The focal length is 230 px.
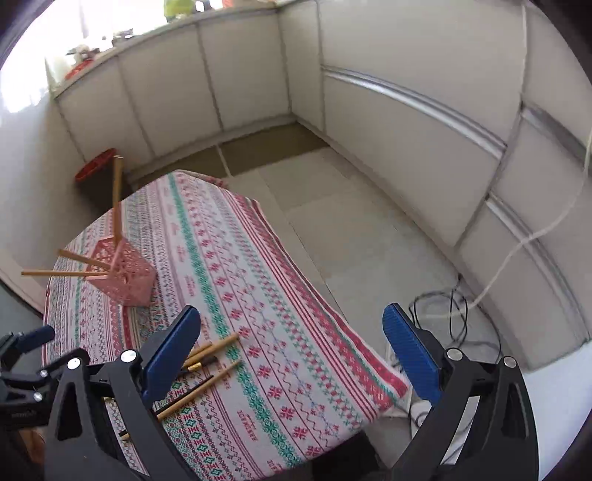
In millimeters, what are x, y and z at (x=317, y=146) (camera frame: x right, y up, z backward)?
(122, 471, -1019)

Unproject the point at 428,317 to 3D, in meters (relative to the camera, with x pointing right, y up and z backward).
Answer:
(0.339, -0.181, -0.473)

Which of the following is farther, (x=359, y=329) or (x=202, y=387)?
(x=359, y=329)

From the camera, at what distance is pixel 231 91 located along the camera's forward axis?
0.929 meters

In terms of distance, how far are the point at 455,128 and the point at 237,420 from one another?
619 millimetres

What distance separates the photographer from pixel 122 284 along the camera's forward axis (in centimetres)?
24.2

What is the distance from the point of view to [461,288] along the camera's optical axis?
1.649 feet

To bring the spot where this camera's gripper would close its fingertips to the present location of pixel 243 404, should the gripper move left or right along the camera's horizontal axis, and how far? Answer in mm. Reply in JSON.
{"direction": "left", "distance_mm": 56}

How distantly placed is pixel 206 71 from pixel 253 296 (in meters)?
1.081

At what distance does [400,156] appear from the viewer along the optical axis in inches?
22.06

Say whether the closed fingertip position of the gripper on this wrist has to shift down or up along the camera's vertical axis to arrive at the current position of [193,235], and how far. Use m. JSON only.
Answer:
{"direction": "up", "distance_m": 0.053}

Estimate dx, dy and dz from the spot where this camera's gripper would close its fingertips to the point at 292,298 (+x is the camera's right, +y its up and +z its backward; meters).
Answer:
(-0.001, -0.032, -0.157)

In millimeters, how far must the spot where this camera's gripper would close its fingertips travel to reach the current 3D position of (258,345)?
154

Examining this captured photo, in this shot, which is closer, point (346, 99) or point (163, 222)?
point (163, 222)

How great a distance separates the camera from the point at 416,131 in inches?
18.03

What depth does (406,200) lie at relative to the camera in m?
0.620

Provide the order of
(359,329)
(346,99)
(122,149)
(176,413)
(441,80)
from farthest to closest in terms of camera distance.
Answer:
(122,149), (346,99), (359,329), (441,80), (176,413)

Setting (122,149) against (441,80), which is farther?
(122,149)

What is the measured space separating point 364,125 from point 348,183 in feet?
0.784

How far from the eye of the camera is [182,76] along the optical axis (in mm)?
760

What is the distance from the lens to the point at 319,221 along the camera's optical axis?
2.349ft

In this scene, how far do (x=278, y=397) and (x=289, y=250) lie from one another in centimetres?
47.3

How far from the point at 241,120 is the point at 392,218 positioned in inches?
36.48

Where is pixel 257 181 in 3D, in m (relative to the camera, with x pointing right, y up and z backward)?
(-0.139, 0.254, -0.888)

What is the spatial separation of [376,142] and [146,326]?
744 millimetres

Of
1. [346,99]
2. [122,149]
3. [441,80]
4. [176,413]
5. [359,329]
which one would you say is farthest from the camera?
[122,149]

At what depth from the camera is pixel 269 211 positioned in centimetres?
77.0
